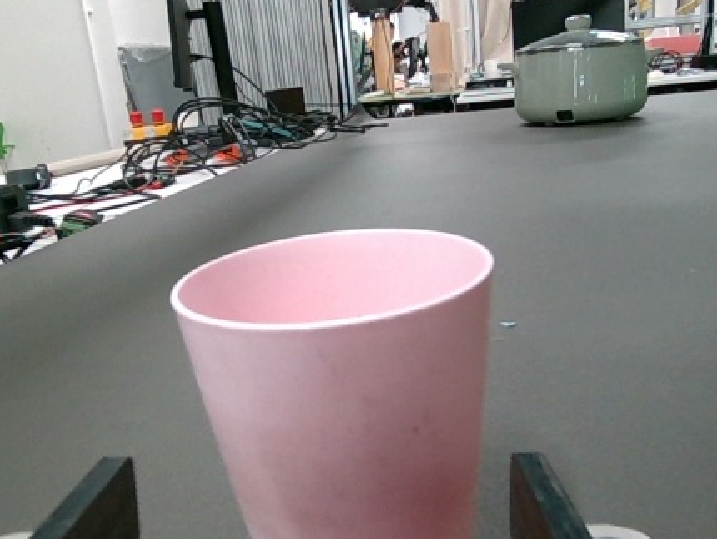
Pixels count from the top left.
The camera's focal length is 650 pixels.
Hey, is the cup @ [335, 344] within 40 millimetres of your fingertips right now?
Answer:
no
